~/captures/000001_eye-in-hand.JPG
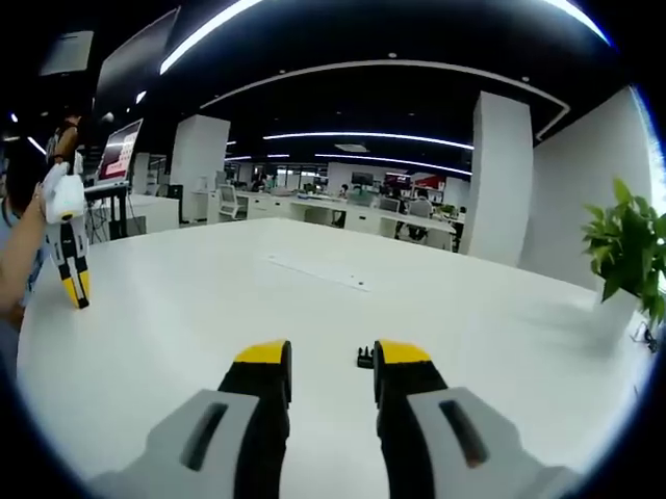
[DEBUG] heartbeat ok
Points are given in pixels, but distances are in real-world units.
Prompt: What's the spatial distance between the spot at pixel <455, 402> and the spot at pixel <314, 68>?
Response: About 121.3 in apart.

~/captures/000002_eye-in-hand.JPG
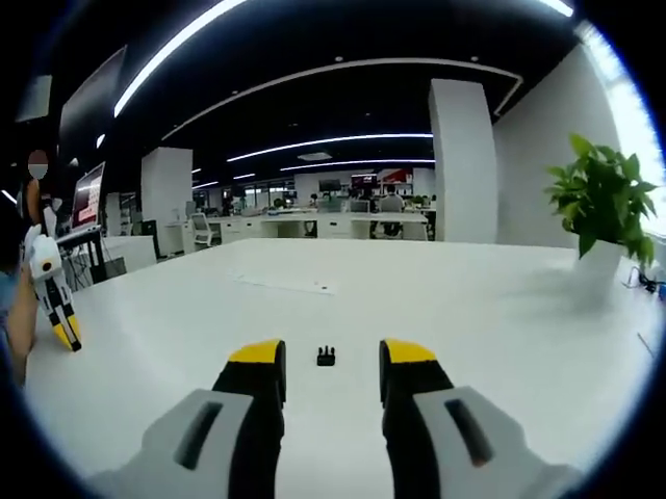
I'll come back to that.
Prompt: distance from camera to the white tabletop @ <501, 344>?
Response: Estimated at 8.2 in.

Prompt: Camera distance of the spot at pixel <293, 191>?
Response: Somewhere near 177.6 in.

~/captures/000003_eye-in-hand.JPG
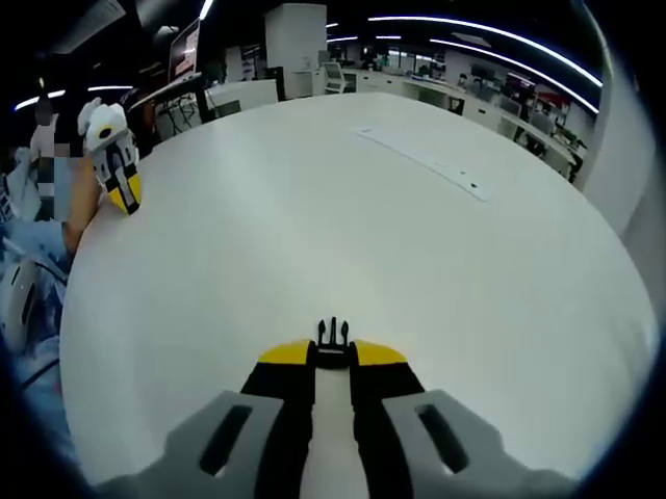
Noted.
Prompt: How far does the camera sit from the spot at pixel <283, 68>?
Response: Roughly 134.6 in from the viewpoint.

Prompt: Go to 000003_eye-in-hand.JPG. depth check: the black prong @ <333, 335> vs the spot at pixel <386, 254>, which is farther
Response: The more distant is the spot at pixel <386, 254>.

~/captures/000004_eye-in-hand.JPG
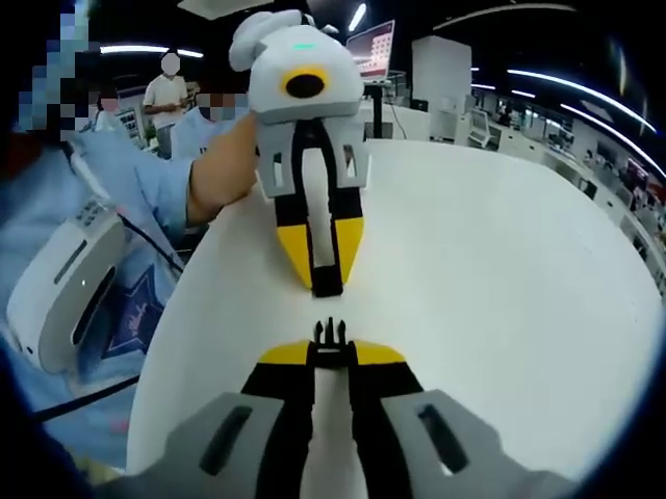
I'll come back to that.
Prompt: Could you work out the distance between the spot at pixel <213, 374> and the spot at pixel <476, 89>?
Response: Estimated: 233.7 in.

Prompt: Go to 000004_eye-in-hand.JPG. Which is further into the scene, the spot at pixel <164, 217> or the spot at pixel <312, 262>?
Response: The spot at pixel <164, 217>, by depth.

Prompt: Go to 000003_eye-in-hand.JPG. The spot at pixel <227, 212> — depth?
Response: Roughly 8.5 in from the viewpoint.

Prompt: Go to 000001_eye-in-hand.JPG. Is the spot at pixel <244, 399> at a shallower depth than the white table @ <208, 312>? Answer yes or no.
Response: Yes.

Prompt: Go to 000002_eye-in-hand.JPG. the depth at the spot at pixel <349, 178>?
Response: It's about 175.5 in away.

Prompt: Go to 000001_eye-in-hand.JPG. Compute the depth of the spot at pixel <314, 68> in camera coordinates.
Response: That's 81.2 in.

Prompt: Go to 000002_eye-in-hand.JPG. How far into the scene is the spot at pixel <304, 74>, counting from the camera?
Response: 79.1 in or so.

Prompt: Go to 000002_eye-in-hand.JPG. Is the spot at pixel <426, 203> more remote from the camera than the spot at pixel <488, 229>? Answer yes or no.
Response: Yes.

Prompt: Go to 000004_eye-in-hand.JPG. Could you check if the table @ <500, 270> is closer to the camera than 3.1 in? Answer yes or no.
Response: No.

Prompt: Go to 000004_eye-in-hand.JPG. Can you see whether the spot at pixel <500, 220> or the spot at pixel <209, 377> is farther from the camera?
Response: My answer is the spot at pixel <500, 220>.

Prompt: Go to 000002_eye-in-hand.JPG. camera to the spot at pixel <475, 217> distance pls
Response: Roughly 88.2 in from the viewpoint.

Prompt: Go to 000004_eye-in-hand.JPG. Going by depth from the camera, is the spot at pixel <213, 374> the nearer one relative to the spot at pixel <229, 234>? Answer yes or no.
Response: Yes.

